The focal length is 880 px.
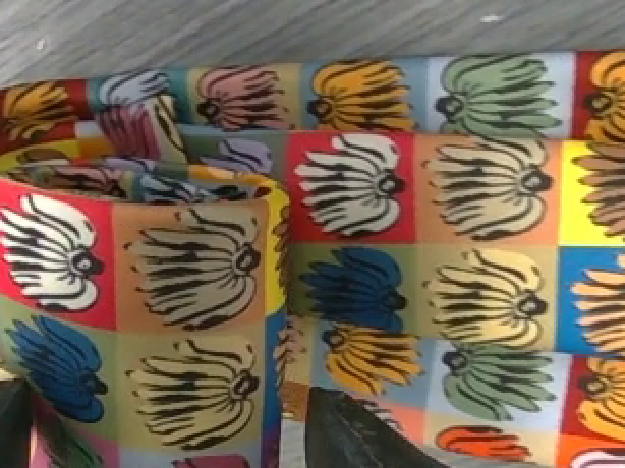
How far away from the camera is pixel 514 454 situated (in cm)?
16.1

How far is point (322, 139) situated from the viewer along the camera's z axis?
0.155 meters

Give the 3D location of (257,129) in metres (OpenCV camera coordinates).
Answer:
(-0.010, -0.019, 0.160)

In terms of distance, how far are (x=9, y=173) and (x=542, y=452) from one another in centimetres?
10.2

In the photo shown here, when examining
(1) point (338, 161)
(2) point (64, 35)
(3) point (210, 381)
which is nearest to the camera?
(3) point (210, 381)

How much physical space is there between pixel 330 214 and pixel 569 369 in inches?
1.88

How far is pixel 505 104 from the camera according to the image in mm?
151

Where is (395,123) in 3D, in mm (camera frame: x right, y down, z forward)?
(13, -19, 156)

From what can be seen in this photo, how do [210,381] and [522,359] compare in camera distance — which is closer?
[210,381]

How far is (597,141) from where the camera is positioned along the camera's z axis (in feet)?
0.485

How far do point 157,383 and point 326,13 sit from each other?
7.4 centimetres

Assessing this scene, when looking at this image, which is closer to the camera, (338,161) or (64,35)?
(338,161)

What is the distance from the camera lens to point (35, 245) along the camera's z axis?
0.122 meters

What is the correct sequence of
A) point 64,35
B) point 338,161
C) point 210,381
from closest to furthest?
point 210,381, point 338,161, point 64,35

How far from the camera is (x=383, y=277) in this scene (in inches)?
6.12

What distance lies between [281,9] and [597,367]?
8.2cm

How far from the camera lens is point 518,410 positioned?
0.158m

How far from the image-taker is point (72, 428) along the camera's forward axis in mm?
132

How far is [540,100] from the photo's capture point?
0.149 meters

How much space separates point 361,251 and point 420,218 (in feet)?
0.038

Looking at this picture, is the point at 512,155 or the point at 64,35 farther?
the point at 64,35

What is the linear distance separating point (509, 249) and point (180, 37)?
0.072 metres

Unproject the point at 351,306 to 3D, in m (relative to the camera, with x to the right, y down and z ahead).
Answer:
(0.006, 0.013, 0.160)
